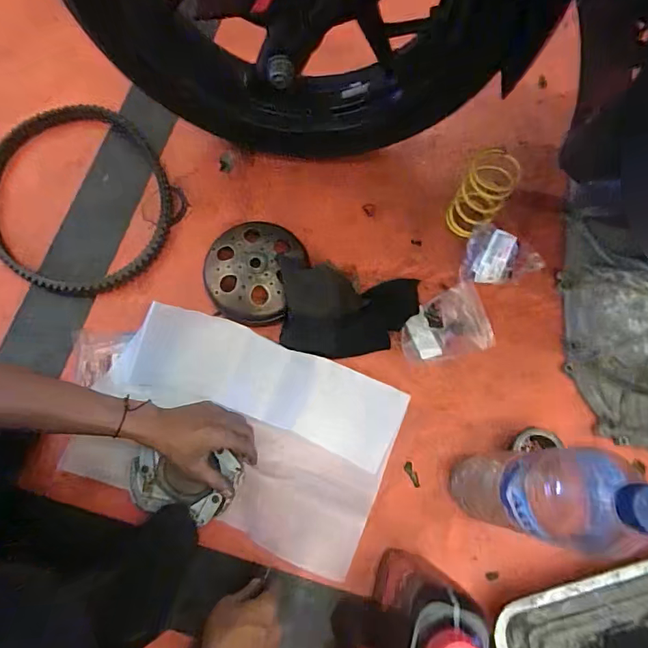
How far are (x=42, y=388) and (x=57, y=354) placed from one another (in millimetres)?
297

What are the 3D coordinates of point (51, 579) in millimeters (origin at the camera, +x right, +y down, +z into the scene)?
(-325, 304, 500)

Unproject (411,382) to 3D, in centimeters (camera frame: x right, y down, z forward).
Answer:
(12.3, 8.2, 60.9)

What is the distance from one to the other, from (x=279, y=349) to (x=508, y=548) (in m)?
0.392

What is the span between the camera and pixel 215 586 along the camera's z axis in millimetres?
536

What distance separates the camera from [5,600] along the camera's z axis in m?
0.471

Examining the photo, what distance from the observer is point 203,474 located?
0.518 meters

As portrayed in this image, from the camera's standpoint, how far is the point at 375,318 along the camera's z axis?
24.69 inches

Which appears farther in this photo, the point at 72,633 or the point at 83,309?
the point at 83,309

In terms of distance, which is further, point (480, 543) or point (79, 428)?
point (480, 543)

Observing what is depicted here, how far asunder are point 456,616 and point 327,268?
1.449 feet

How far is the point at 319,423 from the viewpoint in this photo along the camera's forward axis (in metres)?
0.589

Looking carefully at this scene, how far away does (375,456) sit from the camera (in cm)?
56.1

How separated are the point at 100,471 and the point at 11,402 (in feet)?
0.706

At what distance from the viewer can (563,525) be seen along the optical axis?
41.3 centimetres

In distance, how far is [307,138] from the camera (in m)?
0.701

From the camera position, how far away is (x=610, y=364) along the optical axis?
591mm

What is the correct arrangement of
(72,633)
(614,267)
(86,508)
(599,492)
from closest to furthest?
(599,492), (72,633), (86,508), (614,267)

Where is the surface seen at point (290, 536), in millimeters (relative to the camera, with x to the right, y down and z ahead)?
(-41, 266, 532)

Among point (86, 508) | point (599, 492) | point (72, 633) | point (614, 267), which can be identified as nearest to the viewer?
point (599, 492)

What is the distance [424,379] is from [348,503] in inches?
7.78

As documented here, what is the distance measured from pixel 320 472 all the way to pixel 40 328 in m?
0.487
